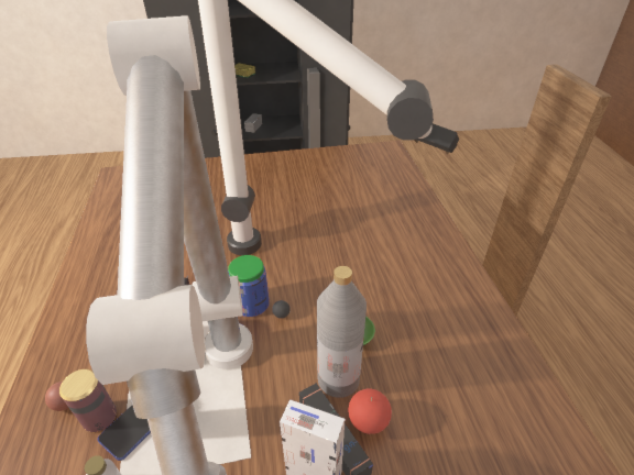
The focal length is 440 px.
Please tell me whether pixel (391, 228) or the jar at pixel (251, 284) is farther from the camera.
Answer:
That's pixel (391, 228).
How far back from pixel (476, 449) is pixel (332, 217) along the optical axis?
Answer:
Around 0.554m, I think.
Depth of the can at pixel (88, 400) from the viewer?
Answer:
Close to 0.775m.
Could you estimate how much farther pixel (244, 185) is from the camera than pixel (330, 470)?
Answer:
Just about 0.426m.
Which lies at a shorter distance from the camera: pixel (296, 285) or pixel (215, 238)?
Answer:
Pixel (215, 238), by the look of it.
